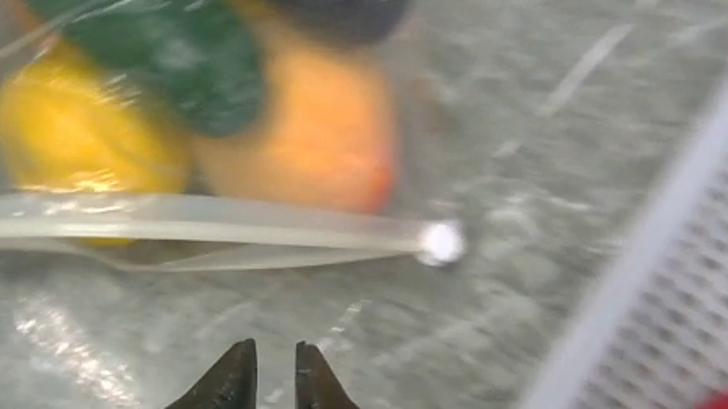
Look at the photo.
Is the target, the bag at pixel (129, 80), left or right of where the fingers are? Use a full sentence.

To bring the tool in line with the bag at pixel (129, 80), nudge it left.

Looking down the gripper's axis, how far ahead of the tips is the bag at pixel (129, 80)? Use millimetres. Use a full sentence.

The forward offset of the bag at pixel (129, 80) from the gripper's fingertips along the approach axis is 101 millimeters.

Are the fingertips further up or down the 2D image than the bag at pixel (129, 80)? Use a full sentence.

The fingertips are further down in the 2D image.

